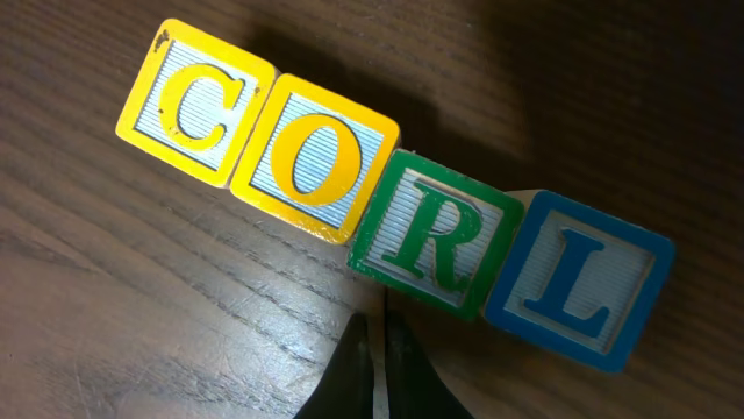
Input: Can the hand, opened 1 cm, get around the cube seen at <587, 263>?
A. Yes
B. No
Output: B
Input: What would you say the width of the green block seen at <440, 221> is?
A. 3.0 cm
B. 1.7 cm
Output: A
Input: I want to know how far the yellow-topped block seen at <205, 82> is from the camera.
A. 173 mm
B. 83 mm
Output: B
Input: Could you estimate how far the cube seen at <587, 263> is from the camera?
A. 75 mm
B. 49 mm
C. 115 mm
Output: A
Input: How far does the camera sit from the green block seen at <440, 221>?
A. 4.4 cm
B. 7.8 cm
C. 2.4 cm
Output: B
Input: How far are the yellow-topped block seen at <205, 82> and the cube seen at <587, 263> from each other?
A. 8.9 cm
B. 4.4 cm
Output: A
